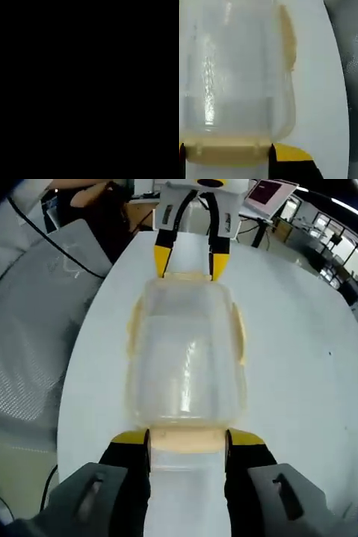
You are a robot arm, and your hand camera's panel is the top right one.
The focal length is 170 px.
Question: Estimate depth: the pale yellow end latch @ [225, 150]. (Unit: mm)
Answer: Roughly 120 mm.

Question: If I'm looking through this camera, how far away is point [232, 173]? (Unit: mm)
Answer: Roughly 203 mm.

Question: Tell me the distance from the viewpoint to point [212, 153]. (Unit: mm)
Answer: Roughly 118 mm.

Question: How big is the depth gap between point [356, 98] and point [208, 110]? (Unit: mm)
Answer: Roughly 136 mm.

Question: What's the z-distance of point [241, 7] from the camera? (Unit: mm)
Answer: Roughly 206 mm.

